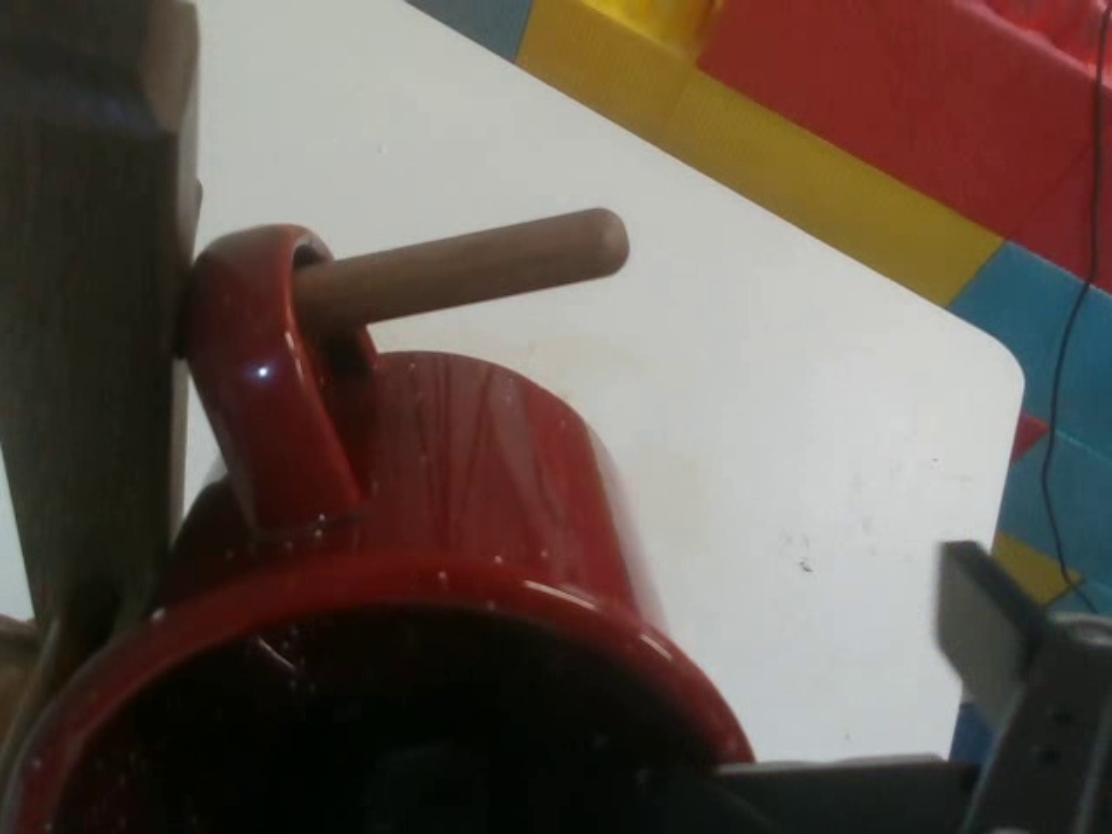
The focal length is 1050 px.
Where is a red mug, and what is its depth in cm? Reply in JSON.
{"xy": [471, 504], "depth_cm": 13.9}
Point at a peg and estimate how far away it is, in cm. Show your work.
Position in the image: (471, 268)
Edges: (296, 303), (627, 238)
Size in the image = sqrt((627 - 296)**2 + (303 - 238)**2) = 337 px
Physical size ~ 4.4 cm
Distance from the camera = focal length * physical size / size in the image = 1050 * 4.4 / 337 = 13.7 cm
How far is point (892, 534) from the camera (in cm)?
52.7
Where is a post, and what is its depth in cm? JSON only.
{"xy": [87, 296], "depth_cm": 12.3}
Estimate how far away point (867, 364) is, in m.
0.592
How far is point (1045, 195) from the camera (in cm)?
83.6
